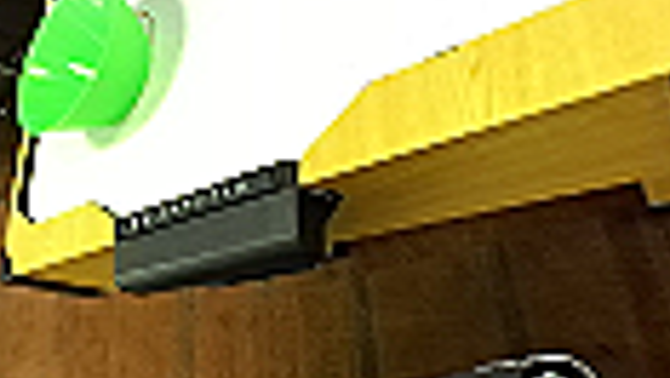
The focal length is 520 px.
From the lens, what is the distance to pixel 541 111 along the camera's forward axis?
293mm

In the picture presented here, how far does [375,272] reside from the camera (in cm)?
122.8

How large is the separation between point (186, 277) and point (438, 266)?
78.8 centimetres

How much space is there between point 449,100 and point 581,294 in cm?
79.5

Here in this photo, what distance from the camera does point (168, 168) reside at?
0.517 m

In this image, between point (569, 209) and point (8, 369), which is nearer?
point (569, 209)

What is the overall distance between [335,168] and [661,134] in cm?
19.2

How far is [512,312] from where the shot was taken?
3.406 ft

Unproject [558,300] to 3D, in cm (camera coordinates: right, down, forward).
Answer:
(41.1, 21.0, 100.2)

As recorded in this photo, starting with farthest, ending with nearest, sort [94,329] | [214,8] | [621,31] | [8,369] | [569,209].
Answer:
[8,369], [94,329], [569,209], [214,8], [621,31]

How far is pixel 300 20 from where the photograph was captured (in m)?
0.467

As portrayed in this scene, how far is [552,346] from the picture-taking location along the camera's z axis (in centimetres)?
98.2

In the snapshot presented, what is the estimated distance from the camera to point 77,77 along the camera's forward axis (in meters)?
0.665

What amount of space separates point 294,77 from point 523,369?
533mm

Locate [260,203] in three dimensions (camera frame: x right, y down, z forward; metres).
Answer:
(-0.059, 0.011, 0.405)

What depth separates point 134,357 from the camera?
1.630 m

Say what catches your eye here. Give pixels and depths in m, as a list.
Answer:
- yellow side rail (489,134): 0.315 m

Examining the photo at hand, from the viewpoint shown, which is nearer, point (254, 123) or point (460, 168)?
point (460, 168)
